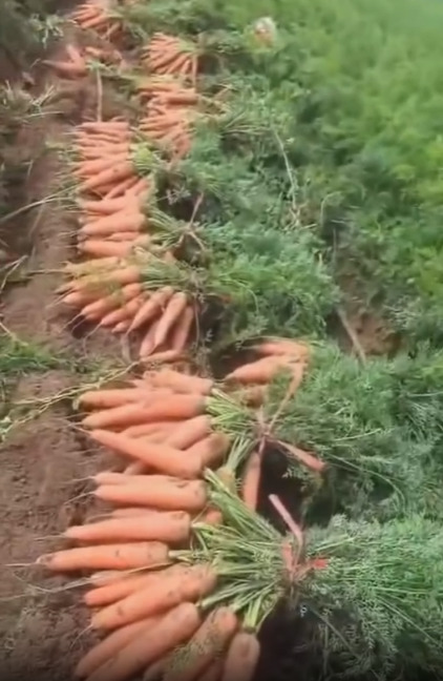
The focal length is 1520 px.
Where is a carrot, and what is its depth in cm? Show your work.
Pixel: (106, 557)
Edge pixels: (37, 562), (167, 553)
Size in the image = sqrt((167 - 37)^2 + (562 - 553)^2) = 130 px
Real size ≈ 19.5 cm
Depth = focal length * real size / size in the image = 1520 * 19.5 / 130 = 228.0 cm
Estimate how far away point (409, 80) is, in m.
3.056
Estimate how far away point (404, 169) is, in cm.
287.9
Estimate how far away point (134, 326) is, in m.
2.662
